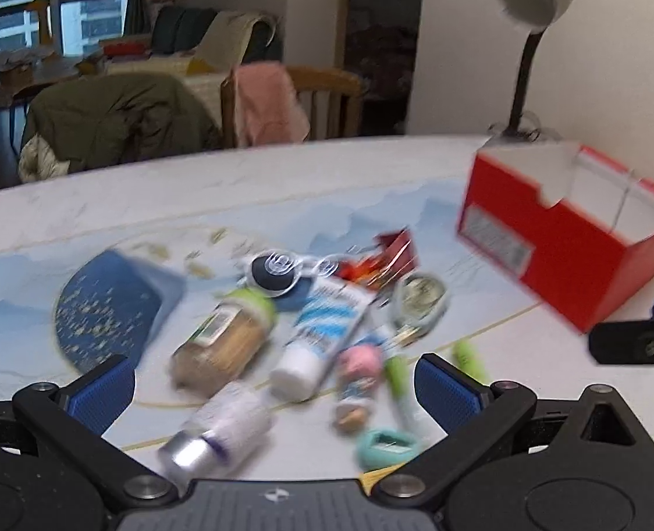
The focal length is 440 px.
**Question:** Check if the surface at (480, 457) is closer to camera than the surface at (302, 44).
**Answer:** Yes

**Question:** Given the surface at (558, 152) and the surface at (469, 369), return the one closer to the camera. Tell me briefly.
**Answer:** Looks like the surface at (469, 369).

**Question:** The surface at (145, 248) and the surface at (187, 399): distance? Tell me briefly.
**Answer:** About 0.210 metres apart.

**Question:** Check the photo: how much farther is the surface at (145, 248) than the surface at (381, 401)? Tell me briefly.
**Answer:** By about 0.128 metres.

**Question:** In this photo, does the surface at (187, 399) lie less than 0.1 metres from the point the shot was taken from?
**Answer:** No

